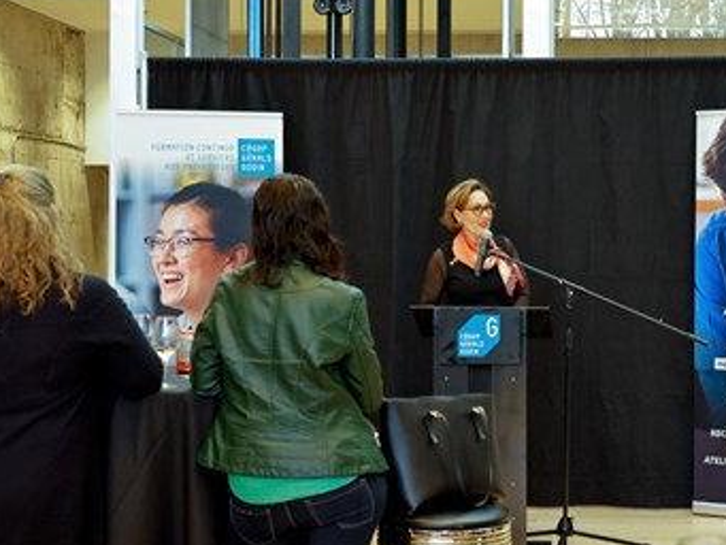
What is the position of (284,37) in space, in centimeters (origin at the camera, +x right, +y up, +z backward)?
(-46, 139, -869)

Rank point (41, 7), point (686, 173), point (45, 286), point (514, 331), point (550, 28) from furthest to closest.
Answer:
1. point (41, 7)
2. point (550, 28)
3. point (686, 173)
4. point (514, 331)
5. point (45, 286)

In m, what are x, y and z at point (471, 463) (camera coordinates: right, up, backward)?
(0.29, -0.51, -3.88)

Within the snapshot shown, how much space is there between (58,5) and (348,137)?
5976 millimetres

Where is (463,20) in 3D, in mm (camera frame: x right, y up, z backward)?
(635, 1606, -9267)

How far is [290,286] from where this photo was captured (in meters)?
3.41

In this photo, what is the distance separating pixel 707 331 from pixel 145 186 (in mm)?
2948

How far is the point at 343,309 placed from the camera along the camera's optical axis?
3.39 metres

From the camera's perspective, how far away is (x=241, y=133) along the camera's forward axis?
7409mm

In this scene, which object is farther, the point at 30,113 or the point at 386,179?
the point at 30,113

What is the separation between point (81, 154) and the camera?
14519 mm

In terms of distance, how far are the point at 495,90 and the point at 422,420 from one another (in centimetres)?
392

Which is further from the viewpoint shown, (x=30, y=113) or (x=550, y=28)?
(x=30, y=113)

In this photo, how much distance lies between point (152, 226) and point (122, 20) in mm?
1645

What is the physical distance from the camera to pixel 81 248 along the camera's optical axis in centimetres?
1473

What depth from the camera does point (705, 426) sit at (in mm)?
7094

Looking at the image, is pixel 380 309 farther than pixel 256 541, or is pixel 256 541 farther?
pixel 380 309

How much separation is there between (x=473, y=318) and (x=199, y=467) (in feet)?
8.32

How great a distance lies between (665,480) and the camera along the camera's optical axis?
7.40 meters

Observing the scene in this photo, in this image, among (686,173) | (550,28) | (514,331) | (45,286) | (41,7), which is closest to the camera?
(45,286)

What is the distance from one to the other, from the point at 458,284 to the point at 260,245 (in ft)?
10.5

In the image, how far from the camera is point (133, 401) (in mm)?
3625

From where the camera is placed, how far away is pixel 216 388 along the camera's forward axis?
3500 mm
